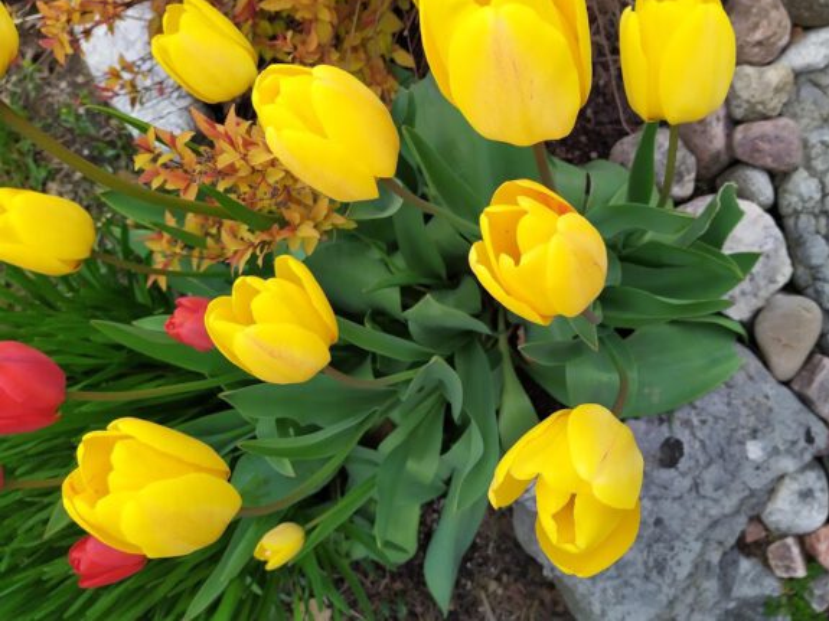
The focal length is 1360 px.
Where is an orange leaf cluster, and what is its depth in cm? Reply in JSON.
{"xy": [241, 183], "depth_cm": 96.2}
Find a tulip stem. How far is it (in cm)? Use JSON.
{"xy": [143, 392], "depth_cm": 91.3}
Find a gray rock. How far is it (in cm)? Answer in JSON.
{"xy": [760, 244], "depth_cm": 122.2}
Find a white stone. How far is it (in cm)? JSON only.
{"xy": [818, 48], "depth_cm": 124.9}
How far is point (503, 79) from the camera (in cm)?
73.4
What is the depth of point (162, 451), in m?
0.80
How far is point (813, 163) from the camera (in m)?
1.25
